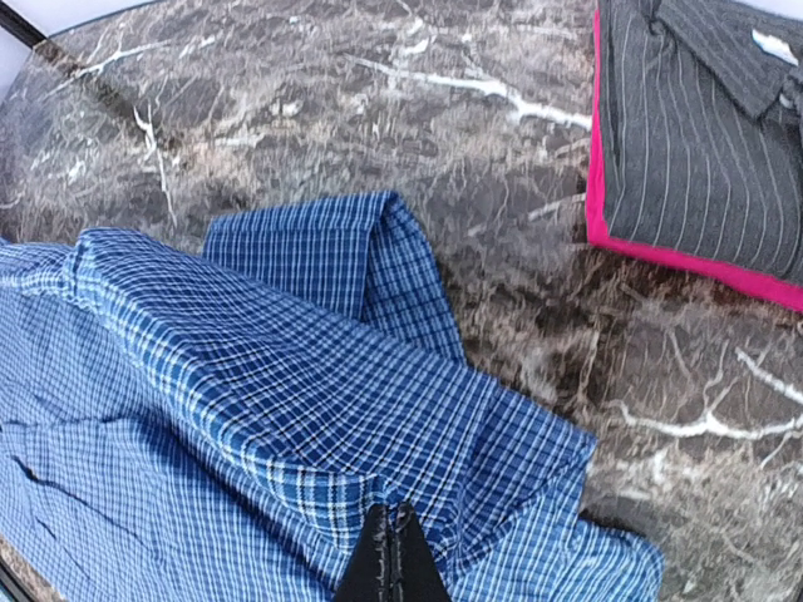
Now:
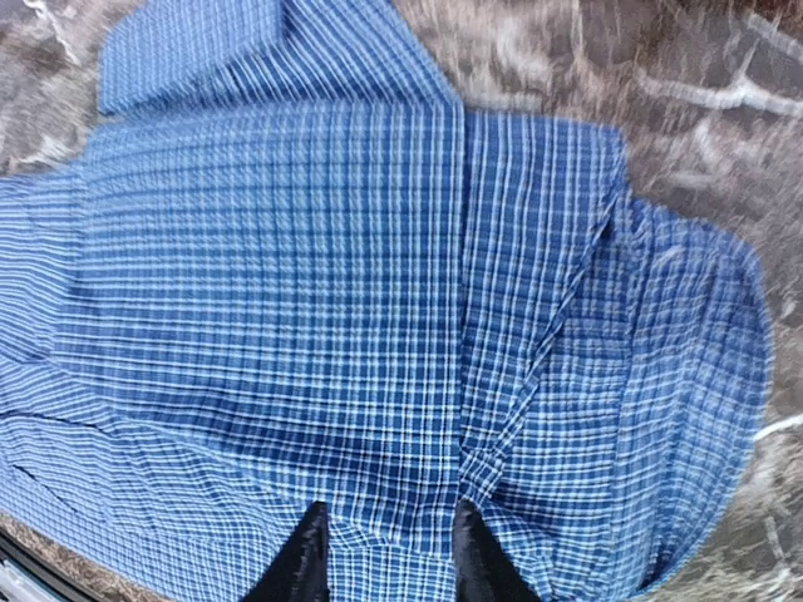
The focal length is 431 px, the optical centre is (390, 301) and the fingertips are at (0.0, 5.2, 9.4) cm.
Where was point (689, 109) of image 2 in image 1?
[652, 442]
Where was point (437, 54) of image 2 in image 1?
[474, 367]
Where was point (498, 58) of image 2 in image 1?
[520, 381]
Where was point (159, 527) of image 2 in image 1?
out of view
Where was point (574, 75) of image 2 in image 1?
[571, 406]
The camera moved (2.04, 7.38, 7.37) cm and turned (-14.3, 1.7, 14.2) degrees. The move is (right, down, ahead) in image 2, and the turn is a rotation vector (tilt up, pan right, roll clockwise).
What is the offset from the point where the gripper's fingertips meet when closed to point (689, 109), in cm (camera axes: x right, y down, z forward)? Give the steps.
In image 1: (652, 442)
Lens distortion: too large to triangulate
Depth by eye: about 14.4 cm
Right of the camera: about 13.1 cm
Down from the camera: about -8.4 cm
From the fingertips = (right, down, depth) - fingertips = (13.1, -8.4, 14.4) - (0.0, 5.2, 9.4) = (13.1, -13.6, 5.0) cm
If I closed now, would that point be between the fingertips? no
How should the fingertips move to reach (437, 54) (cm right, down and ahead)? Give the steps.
In image 1: (474, 367)
Lens distortion: too large to triangulate
Depth by eye: about 16.5 cm
Right of the camera: about 2.0 cm
Down from the camera: about -10.7 cm
From the fingertips = (right, down, depth) - fingertips = (2.0, -10.7, 16.5) - (0.0, 5.2, 9.4) = (2.0, -15.9, 7.1) cm
If I closed now, would that point be between the fingertips? no
